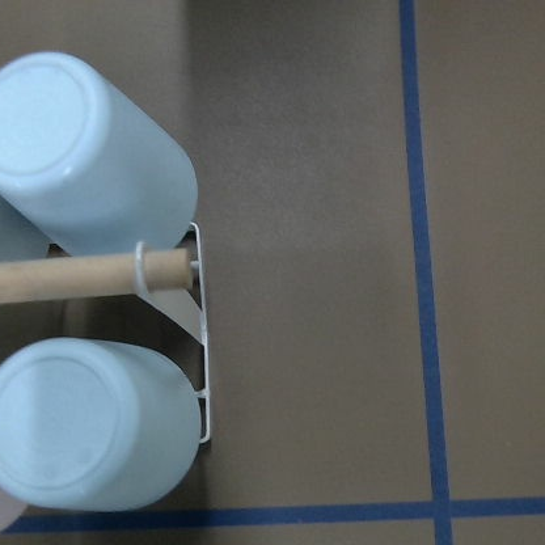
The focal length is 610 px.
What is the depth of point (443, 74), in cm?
37.9
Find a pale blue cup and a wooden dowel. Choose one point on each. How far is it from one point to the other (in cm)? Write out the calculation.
Pale blue cup: at (89, 422), depth ≈ 20.4 cm
Wooden dowel: at (92, 275), depth ≈ 20.2 cm
Offset in the image plane ≈ 4.9 cm
Depth offset = 20.4 - 20.2 = 0.2 cm
Straight-line distance = √(offset in the image plane² + depth offset²) = √(4.9² + 0.2²) = 4.9 cm
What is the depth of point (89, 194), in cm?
22.1
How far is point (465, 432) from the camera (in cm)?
35.2
